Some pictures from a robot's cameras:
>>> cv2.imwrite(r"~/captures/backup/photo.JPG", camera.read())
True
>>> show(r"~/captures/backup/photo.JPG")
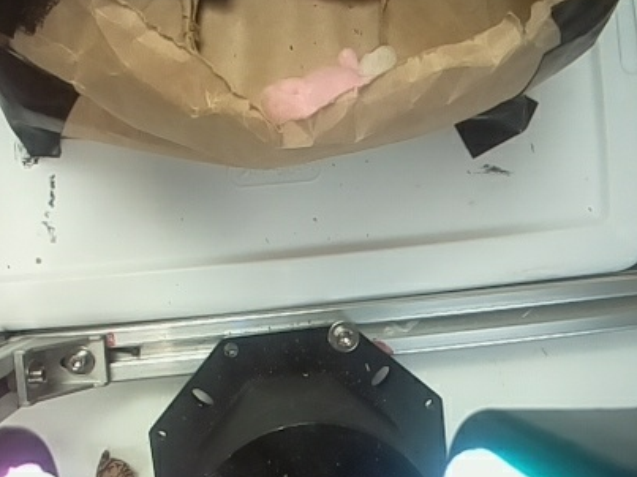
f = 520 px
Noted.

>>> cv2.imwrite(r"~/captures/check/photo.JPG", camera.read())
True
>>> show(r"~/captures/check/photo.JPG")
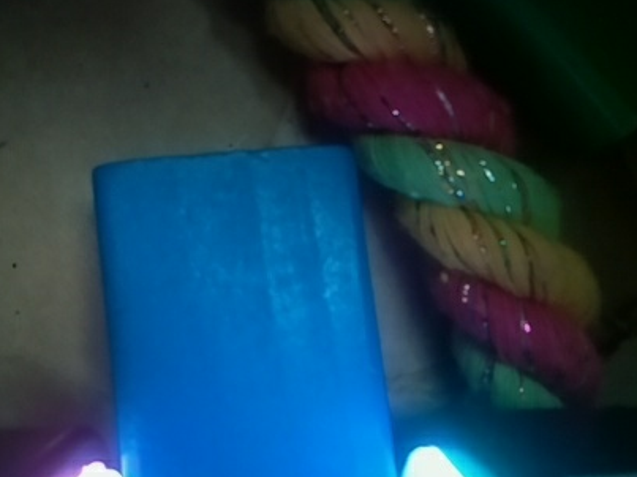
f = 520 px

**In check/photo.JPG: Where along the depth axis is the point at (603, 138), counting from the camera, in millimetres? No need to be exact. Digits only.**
68

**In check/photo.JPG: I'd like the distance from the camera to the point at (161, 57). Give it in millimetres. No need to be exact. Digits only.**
80

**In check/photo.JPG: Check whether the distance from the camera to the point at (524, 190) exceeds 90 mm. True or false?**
False.

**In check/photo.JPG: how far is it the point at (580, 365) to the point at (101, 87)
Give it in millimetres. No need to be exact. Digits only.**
77

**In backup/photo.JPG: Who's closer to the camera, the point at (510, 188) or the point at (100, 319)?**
point at (100, 319)

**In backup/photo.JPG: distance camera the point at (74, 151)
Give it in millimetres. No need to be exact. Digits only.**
269

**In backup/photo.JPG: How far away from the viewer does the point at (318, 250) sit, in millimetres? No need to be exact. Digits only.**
281

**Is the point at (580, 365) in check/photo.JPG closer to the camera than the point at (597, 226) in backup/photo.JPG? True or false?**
True.

